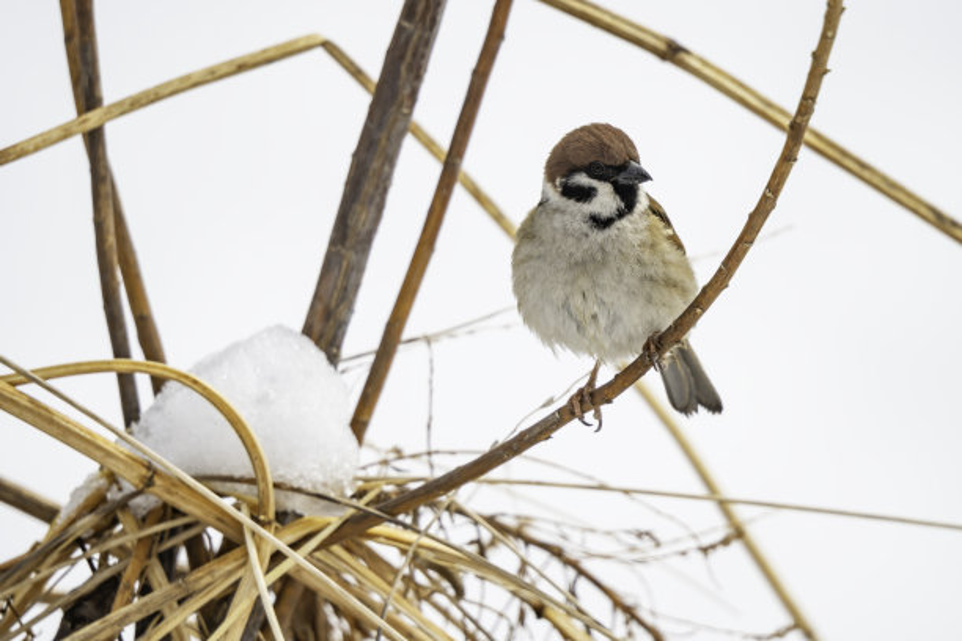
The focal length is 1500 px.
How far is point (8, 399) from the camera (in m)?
0.430
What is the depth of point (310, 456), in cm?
51.2
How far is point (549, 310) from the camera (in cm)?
61.2
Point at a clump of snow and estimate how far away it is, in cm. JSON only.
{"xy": [271, 412], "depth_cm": 52.2}
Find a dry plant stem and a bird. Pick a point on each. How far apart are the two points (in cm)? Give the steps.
Dry plant stem: at (731, 514), depth ≈ 57.9 cm
Bird: at (605, 267), depth ≈ 59.6 cm
Difference across the image ≈ 10.7 cm
Depth difference = 59.6 - 57.9 = 1.7 cm
Distance = √(difference across the image² + depth difference²) = √(10.7² + 1.7²) = 10.8 cm
